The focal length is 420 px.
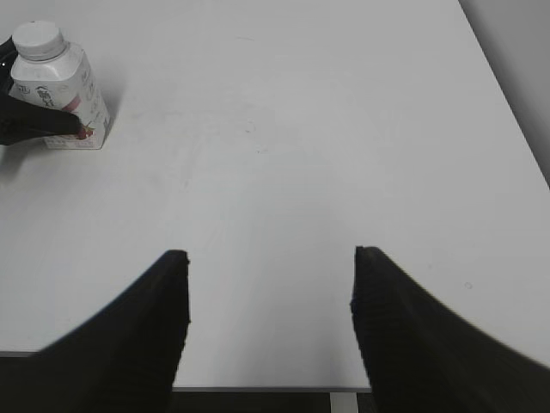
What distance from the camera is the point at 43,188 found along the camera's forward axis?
0.419m

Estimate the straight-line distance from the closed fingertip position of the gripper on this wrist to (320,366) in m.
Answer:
0.240

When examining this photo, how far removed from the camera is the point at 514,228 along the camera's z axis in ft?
1.366

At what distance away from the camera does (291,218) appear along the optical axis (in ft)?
1.348

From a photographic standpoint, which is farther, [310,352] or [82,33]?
[82,33]

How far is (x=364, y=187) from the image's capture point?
438 mm

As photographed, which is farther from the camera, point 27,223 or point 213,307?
point 27,223

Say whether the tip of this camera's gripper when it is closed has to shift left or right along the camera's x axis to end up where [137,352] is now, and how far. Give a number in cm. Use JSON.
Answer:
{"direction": "left", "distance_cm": 2.5}

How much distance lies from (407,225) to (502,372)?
1.181 ft

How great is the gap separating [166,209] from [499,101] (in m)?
0.421

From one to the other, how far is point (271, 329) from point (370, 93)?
1.051 feet

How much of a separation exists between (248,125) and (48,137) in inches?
8.19

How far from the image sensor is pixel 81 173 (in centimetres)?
43.1

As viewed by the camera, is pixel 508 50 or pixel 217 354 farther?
pixel 508 50

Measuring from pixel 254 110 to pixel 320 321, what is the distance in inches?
10.20

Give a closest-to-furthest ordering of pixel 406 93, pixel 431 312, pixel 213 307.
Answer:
1. pixel 431 312
2. pixel 213 307
3. pixel 406 93

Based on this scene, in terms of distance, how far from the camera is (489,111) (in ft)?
1.691

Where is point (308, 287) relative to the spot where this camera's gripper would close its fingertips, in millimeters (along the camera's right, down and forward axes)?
(28, 59, 248)

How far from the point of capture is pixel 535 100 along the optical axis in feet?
1.721

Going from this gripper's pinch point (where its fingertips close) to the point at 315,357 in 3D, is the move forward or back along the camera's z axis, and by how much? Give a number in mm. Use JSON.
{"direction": "forward", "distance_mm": 213}

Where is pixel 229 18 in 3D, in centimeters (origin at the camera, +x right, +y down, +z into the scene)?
(-6.8, -24.7, 60.8)

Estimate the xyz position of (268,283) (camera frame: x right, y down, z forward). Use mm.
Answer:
(-7, 81, 370)

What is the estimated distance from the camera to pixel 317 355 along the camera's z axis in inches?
13.20

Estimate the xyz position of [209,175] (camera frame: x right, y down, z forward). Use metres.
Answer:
(-0.070, -0.016, 0.437)

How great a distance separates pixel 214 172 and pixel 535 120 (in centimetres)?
39.8

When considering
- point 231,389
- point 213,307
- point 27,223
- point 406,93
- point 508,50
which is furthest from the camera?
point 508,50

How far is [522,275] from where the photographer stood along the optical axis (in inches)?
15.20
